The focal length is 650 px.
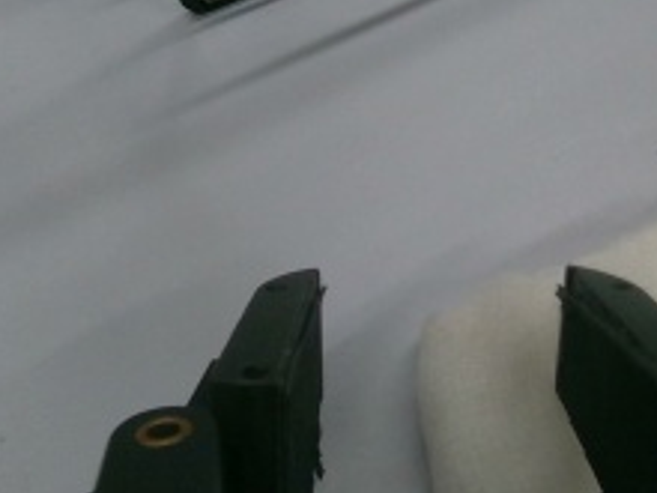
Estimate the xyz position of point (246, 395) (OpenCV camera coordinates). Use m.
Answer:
(-0.009, 0.016, 0.070)

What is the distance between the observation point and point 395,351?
0.421ft

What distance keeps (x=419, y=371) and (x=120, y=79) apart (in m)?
0.10

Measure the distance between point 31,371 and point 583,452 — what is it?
99mm

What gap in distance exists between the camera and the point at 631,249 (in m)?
0.12

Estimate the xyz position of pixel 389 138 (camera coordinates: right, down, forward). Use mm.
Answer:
(15, -25, 154)

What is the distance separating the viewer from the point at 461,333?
0.400ft

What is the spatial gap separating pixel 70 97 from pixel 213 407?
0.361ft

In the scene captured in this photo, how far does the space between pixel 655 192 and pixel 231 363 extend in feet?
0.39

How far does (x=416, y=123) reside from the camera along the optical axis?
0.513ft

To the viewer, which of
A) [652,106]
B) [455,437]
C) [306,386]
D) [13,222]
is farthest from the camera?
[652,106]

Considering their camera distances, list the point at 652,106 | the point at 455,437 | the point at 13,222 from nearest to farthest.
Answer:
the point at 455,437, the point at 13,222, the point at 652,106

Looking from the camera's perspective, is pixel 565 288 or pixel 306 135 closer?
pixel 565 288

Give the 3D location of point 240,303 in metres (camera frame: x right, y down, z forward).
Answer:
(-0.017, 0.012, 0.133)

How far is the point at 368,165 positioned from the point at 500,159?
3.1cm

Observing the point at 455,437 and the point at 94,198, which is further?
the point at 94,198

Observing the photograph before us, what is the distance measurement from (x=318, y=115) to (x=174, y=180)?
37 millimetres

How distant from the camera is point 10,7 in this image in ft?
0.55

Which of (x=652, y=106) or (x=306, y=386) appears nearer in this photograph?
(x=306, y=386)

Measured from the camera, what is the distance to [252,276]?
136mm

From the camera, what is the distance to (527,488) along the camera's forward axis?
0.09 metres

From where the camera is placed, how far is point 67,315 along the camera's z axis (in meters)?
0.13

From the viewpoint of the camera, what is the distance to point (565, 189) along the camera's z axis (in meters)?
0.15
